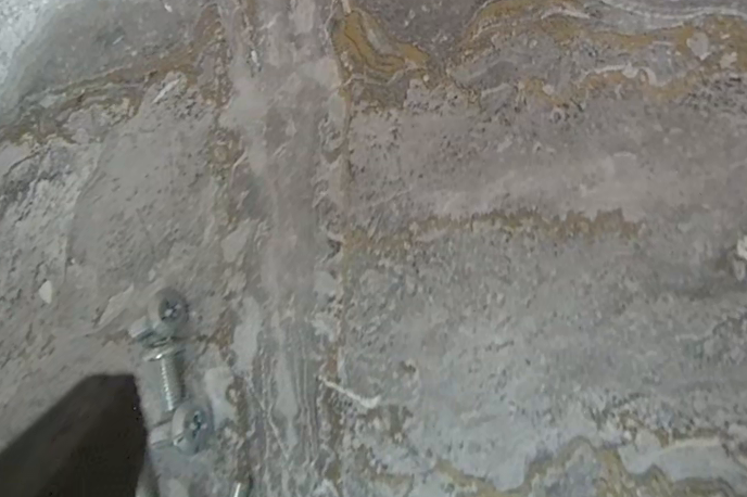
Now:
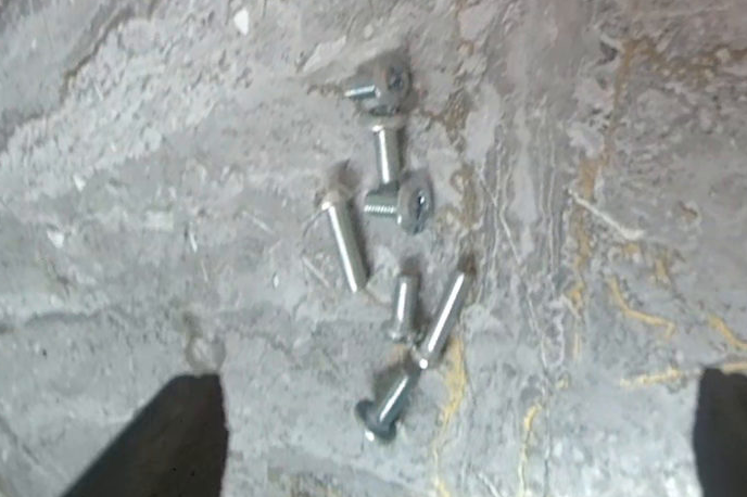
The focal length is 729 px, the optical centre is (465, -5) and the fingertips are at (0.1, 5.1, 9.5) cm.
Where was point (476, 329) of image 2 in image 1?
out of view
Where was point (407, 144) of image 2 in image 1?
[186, 370]
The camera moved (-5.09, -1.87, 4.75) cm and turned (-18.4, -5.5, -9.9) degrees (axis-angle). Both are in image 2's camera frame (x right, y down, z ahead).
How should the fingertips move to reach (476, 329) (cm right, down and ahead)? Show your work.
In image 1: out of view, so can't triangulate
Estimated depth ≈ 16.8 cm
Right of the camera ≈ 0.3 cm
Down from the camera ≈ 7.2 cm
From the fingertips = (right, down, depth) − fingertips = (0.3, 7.2, 16.8) − (0.1, 5.1, 9.5) = (0.2, 2.1, 7.3) cm
Between the fingers? no
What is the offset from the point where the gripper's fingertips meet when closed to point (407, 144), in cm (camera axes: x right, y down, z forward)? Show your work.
In image 1: (186, 370)
Lens distortion: small
Corrected for the turn = (186, 370) rotated by (18.4, 5.5, 9.9) degrees = (251, 62)
Shift in x = 251 − 407 = -156 px
Pixels from centre = 251 − 465 = -214 px
Depth = (focal length × move right − pixels from centre × move ahead) ÷ shift = (729 × (-5.09) − (-214) × 4.75) ÷ (-156) = (-3710.61 − (-1016.5)) ÷ (-156) = -2694.11 ÷ (-156) = 17.3 cm
Right of the camera ≈ -1.4 cm
Down from the camera ≈ 3.3 cm
From the fingertips = (right, down, depth) − fingertips = (-1.4, 3.3, 17.3) − (0.1, 5.1, 9.5) = (-1.5, -1.8, 7.8) cm
Between the fingers? no
